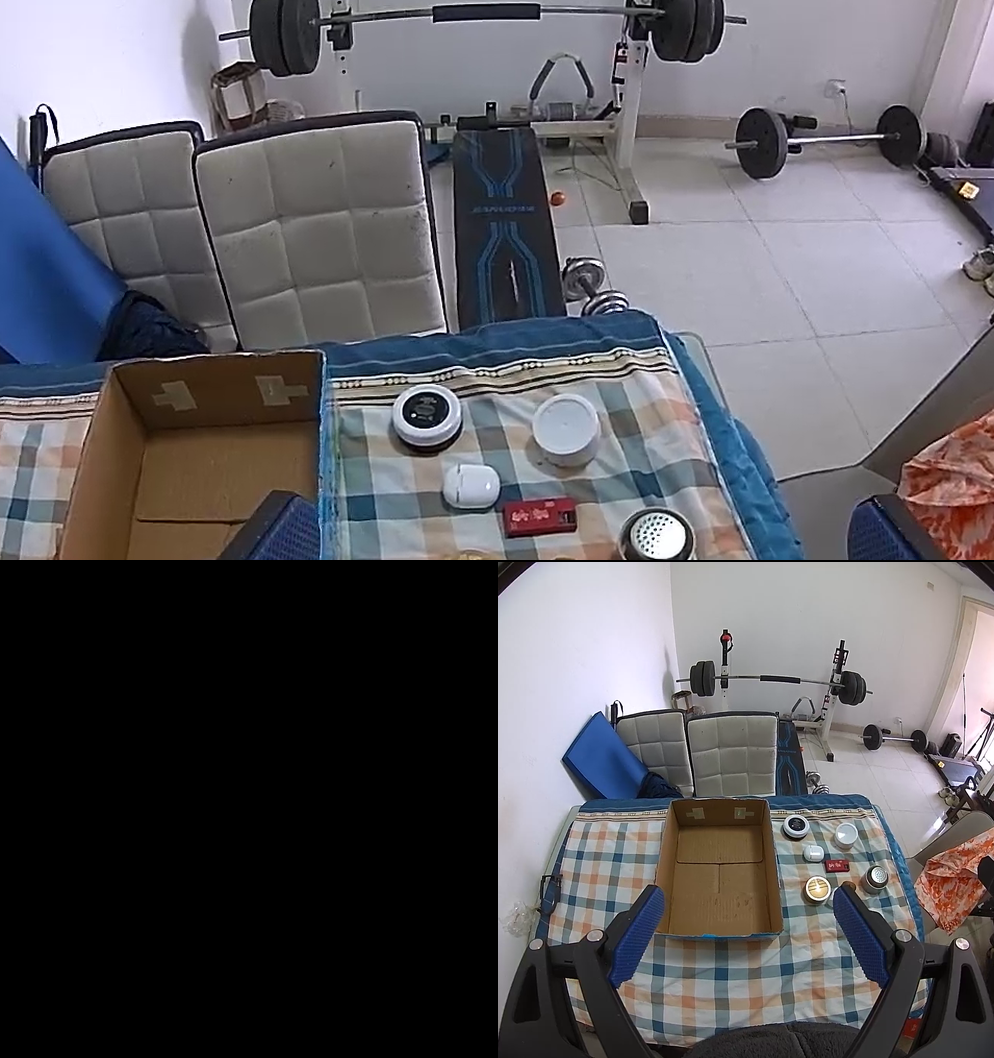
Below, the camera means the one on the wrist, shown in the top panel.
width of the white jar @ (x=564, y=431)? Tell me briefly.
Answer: The white jar @ (x=564, y=431): about 0.069 m.
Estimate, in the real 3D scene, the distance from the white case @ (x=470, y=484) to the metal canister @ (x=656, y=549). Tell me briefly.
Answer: roughly 0.194 m
